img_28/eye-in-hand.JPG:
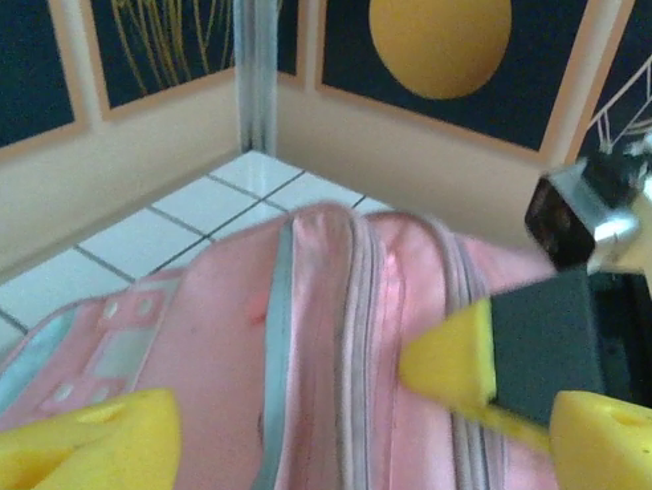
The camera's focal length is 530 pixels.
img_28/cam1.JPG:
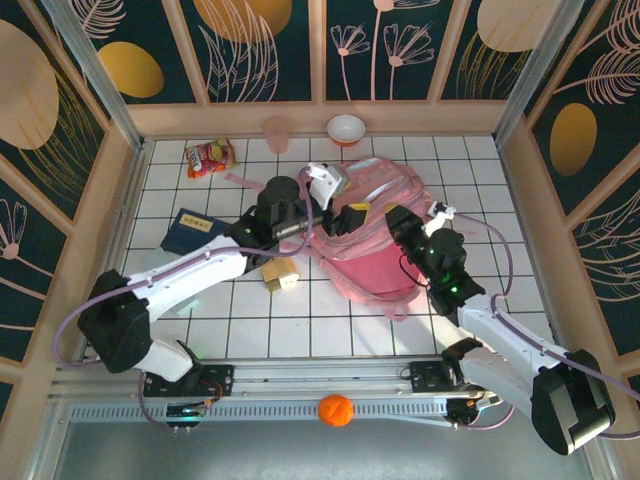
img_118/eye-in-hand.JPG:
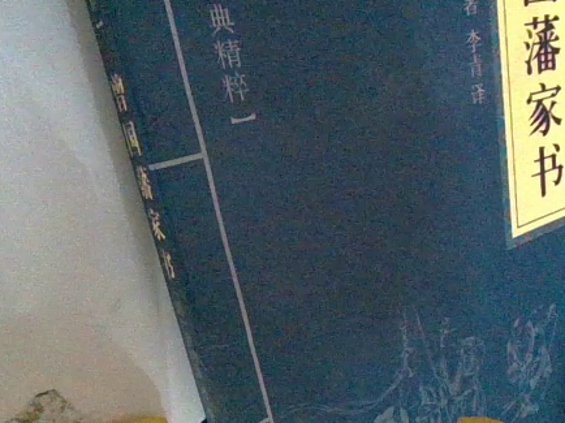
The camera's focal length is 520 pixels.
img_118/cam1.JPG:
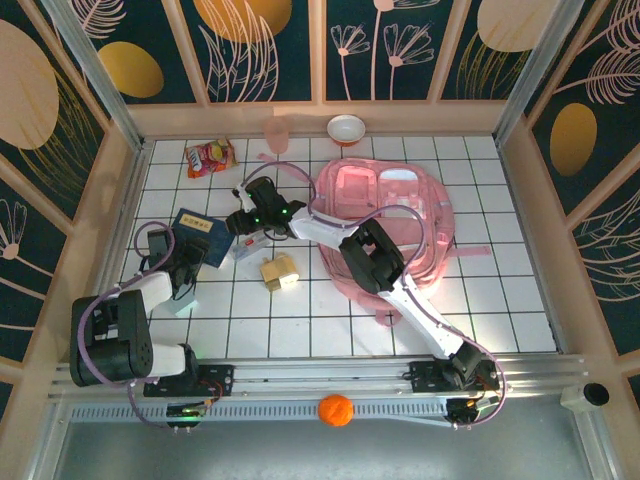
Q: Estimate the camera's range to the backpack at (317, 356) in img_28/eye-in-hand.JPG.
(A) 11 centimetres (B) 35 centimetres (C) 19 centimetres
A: (C) 19 centimetres
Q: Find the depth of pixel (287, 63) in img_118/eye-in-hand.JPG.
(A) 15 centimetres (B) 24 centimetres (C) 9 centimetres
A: (C) 9 centimetres
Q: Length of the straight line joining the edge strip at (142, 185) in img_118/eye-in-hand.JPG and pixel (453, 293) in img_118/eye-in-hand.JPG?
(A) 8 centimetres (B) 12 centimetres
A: (A) 8 centimetres
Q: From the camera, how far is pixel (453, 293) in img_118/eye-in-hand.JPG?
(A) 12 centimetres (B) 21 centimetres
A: (A) 12 centimetres
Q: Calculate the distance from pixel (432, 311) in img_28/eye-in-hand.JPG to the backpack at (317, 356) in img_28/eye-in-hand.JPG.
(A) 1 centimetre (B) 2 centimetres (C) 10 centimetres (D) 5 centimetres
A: (D) 5 centimetres
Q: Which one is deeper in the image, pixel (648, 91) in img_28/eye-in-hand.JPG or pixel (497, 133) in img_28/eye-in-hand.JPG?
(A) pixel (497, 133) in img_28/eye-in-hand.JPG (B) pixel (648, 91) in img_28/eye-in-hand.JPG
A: (A) pixel (497, 133) in img_28/eye-in-hand.JPG
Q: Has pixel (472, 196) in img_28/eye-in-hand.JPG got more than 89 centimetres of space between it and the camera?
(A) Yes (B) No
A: (B) No
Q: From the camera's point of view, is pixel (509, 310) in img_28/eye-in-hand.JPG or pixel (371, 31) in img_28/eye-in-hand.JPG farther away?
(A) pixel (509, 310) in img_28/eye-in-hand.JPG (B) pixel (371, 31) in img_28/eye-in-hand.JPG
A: (B) pixel (371, 31) in img_28/eye-in-hand.JPG
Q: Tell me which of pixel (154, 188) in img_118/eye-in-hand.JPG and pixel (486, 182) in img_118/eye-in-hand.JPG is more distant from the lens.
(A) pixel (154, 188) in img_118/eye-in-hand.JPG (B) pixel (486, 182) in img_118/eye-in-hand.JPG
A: (B) pixel (486, 182) in img_118/eye-in-hand.JPG
